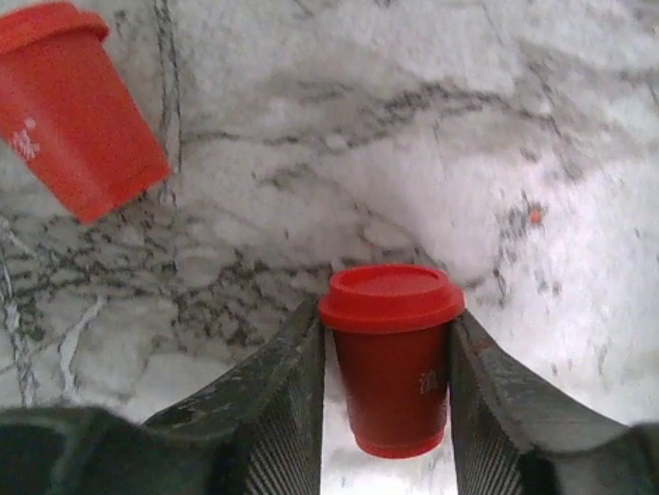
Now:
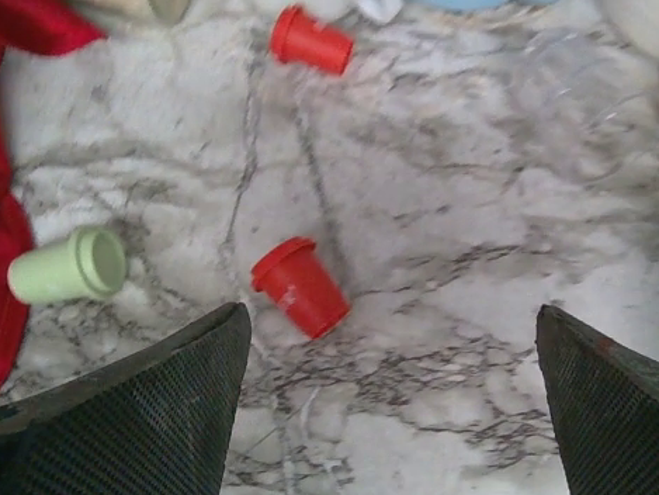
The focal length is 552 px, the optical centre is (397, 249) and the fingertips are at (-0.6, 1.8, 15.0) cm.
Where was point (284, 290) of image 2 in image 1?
[17, 123]
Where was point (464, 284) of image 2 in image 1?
[394, 150]
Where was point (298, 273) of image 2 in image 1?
[53, 90]
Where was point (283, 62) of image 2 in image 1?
out of view
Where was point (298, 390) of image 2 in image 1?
[62, 301]
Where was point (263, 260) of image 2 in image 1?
out of view
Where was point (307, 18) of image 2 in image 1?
out of view
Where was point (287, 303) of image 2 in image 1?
[24, 152]
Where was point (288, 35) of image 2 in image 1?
out of view
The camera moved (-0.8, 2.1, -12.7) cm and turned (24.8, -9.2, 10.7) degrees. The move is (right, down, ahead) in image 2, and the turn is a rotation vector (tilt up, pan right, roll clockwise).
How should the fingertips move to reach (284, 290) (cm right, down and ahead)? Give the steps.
Match in image 1: (17, 123)
Lens distortion: small
Corrected for the turn = (17, 123) rotated by (-24.8, 9.2, -10.7) degrees = (136, 426)
Shift in x = 136 - 284 = -148 px
Pixels from centre = 136 - 397 = -261 px
Depth = (focal length * move right - pixels from centre * move ahead) / shift = (552 * (-0.8) - (-261) * (-12.7)) / (-148) = (-441.6 - 3314.7) / (-148) = -3756.3 / (-148) = 25.4 cm
Right of the camera = (x - centre x) * depth / focal length = (284 - 397) * 25.4 / 552 = -5.2 cm
Down from the camera = (y - centre y) * depth / focal length = (290 - 249) * 25.4 / 552 = 1.9 cm
From the fingertips = (right, down, depth) - fingertips = (-5.2, 1.9, 25.4) - (-0.6, 1.8, 15.0) = (-4.6, 0.1, 10.4) cm
If I closed now, would that point be between the fingertips? no
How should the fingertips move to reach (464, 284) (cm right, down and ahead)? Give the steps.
Match in image 1: (394, 150)
Lens distortion: small
Corrected for the turn = (394, 150) rotated by (-24.8, 9.2, -10.7) degrees = (489, 386)
Shift in y = 386 - 284 = 102 px
Pixels from centre = 386 - 249 = 137 px
Depth = (focal length * move down - pixels from centre * move ahead) / shift = (552 * 2.1 - 137 * (-12.7)) / 102 = (1159.2 - (-1739.9)) / 102 = 2899.1 / 102 = 28.4 cm
Right of the camera = (x - centre x) * depth / focal length = (464 - 397) * 28.4 / 552 = 3.4 cm
Down from the camera = (y - centre y) * depth / focal length = (284 - 249) * 28.4 / 552 = 1.8 cm
From the fingertips = (right, down, depth) - fingertips = (3.4, 1.8, 28.4) - (-0.6, 1.8, 15.0) = (4.0, 0.0, 13.4) cm
If I closed now, would that point be between the fingertips? no
